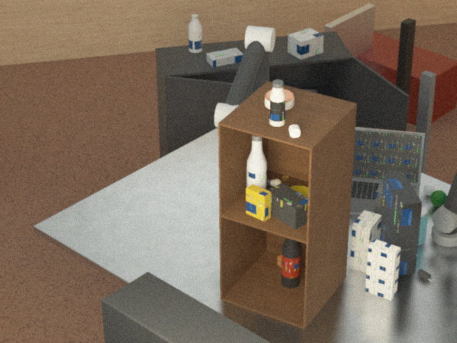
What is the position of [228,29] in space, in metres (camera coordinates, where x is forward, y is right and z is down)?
(7.220, -0.002, -0.908)

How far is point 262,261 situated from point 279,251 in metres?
0.07

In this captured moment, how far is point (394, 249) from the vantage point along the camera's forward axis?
344.7 centimetres

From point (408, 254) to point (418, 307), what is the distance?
0.19m

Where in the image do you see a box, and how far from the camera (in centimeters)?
[400,219], 352.4 centimeters

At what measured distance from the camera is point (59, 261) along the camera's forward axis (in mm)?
5264

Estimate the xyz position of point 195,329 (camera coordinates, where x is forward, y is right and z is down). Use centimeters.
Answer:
(259.0, -7.6, 36.2)

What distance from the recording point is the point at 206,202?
4.01 m

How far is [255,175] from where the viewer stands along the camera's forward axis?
3353 millimetres

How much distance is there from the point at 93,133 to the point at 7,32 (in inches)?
42.61

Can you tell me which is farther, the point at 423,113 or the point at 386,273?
the point at 423,113

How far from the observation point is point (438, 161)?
19.713ft

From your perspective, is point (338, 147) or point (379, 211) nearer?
point (338, 147)

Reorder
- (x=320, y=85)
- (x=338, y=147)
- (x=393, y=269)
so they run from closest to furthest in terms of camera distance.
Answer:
1. (x=338, y=147)
2. (x=393, y=269)
3. (x=320, y=85)

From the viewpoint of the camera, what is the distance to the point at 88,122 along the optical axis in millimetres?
6396

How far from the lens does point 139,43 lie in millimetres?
7143

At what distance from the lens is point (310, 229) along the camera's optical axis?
3.23 meters

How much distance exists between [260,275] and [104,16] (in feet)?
12.18
